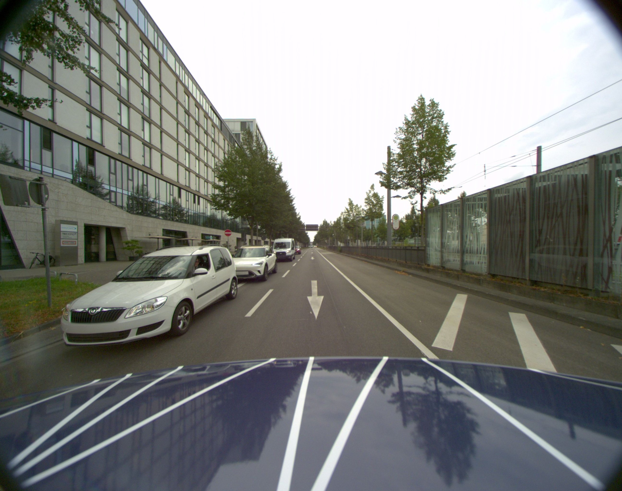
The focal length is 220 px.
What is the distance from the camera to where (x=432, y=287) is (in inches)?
317

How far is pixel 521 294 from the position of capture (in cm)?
534

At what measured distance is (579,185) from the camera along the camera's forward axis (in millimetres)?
4405

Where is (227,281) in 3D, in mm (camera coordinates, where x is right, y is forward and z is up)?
(-2348, 6064, -933)

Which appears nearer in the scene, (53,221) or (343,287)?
(343,287)

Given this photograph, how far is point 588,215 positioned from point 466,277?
12.4 feet

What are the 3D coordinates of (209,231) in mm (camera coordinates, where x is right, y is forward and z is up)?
(-18841, 40040, 2973)

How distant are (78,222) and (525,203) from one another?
2720cm

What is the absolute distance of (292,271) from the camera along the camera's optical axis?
13.6 m

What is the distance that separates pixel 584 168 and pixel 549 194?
2.65 ft

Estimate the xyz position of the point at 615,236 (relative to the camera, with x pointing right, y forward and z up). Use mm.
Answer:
(5492, 3950, 216)

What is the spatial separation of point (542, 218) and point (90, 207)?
27933 millimetres

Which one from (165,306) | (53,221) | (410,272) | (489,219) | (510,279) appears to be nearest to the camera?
(165,306)

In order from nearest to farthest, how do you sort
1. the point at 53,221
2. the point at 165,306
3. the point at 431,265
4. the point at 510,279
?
the point at 165,306 < the point at 510,279 < the point at 431,265 < the point at 53,221

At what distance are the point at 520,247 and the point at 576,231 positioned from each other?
1.30m

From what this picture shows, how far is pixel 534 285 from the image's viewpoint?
5.25m

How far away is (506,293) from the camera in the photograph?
5.76 meters

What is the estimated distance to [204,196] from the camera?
38.1 metres

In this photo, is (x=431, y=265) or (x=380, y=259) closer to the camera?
(x=431, y=265)

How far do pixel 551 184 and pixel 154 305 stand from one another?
8575mm

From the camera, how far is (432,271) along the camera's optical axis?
30.9 feet

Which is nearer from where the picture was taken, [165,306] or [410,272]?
[165,306]

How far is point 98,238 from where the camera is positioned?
881 inches
